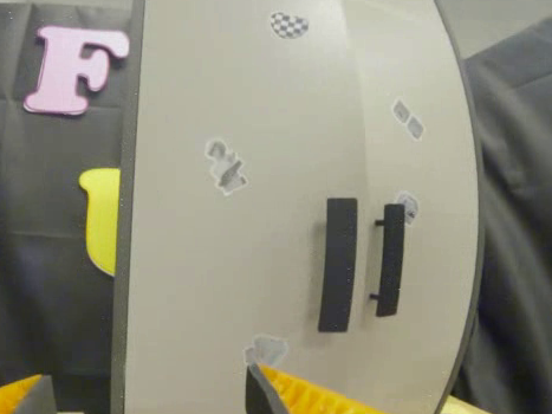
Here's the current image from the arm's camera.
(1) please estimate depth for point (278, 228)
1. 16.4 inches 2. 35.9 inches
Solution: 1
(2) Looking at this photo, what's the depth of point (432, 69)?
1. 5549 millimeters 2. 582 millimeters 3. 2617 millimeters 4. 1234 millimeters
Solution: 2
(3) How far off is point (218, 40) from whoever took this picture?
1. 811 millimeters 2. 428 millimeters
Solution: 2
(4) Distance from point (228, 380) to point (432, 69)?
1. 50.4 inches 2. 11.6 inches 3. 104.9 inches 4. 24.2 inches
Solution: 4
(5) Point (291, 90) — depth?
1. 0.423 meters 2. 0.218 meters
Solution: 1
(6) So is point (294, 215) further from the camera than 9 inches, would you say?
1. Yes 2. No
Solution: 1
